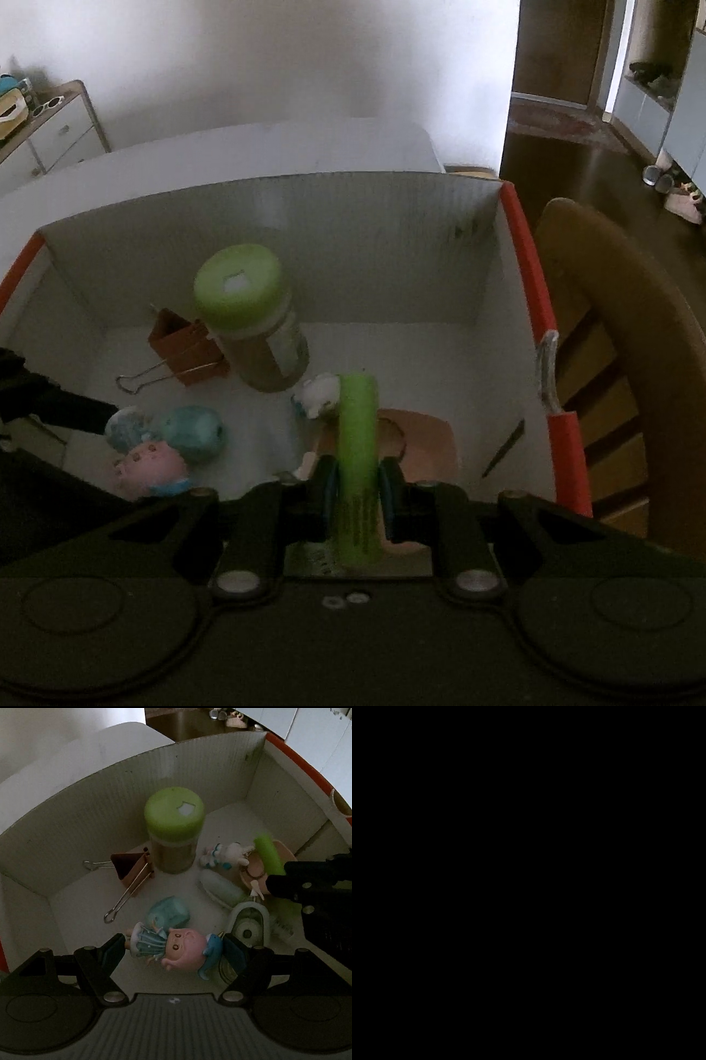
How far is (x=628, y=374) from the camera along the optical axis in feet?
0.877

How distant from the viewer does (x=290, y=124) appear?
446 mm

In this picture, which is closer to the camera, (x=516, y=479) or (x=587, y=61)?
(x=516, y=479)

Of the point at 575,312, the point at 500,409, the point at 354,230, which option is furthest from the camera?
the point at 575,312

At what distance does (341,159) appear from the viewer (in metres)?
0.383

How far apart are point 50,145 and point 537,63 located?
2.608 meters

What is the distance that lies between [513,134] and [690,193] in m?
1.064

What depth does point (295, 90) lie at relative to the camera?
99.4 centimetres

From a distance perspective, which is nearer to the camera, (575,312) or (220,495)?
(220,495)

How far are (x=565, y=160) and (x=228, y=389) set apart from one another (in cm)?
226.2

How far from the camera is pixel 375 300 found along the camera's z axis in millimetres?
241

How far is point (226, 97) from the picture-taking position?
3.275ft

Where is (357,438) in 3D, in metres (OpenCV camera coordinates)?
(0.001, 0.029, 0.138)

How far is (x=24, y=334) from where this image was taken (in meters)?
0.186

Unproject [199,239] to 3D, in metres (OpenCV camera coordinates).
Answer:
(-0.084, -0.063, 0.206)

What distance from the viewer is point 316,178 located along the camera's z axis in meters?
0.175

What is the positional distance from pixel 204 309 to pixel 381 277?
9.9cm

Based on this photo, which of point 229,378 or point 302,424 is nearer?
point 302,424

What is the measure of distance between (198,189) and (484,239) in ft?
0.476

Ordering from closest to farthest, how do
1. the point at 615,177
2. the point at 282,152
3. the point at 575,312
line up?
the point at 575,312, the point at 282,152, the point at 615,177

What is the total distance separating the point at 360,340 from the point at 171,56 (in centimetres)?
116.9

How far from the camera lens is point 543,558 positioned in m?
0.059

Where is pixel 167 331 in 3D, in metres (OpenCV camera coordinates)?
(-0.105, -0.013, 0.214)
